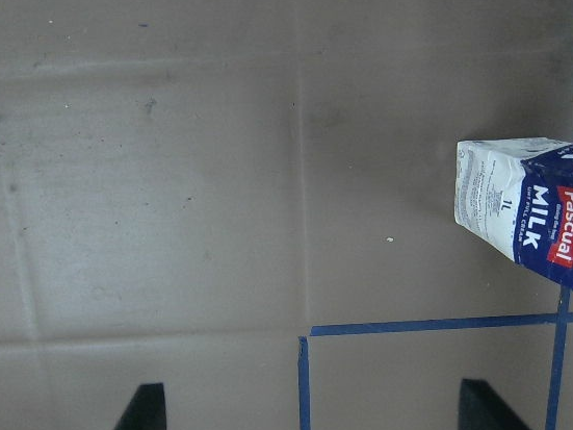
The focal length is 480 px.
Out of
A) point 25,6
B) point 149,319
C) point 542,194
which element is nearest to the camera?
point 542,194

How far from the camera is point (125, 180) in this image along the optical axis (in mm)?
402

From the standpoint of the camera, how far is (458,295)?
1.426 ft

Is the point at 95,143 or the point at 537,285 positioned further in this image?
the point at 537,285

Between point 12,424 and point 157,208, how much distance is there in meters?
0.258

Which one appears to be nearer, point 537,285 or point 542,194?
point 542,194

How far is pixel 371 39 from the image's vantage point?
382 mm

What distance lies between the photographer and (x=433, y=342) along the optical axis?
1.459 ft

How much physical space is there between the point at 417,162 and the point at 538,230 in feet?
0.435

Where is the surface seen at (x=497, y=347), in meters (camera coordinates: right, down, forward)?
(0.195, 0.122, 0.448)

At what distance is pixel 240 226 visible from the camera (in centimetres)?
41.4

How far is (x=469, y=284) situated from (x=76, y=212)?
0.350m

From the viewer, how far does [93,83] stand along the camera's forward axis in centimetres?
38.3

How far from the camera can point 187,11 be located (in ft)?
1.225

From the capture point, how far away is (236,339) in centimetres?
43.8

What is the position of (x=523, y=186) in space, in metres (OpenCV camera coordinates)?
(0.148, -0.018, 0.302)

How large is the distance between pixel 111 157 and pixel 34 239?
3.96 inches

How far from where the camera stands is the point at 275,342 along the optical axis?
44.0 centimetres

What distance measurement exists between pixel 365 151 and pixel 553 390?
296 mm

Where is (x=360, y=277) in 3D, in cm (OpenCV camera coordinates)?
(6.5, 5.5, 42.8)

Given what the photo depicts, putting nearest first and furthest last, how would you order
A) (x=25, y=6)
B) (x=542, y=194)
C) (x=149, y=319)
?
1. (x=542, y=194)
2. (x=25, y=6)
3. (x=149, y=319)

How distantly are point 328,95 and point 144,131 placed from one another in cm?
15.4

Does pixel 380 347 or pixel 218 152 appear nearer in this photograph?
pixel 218 152
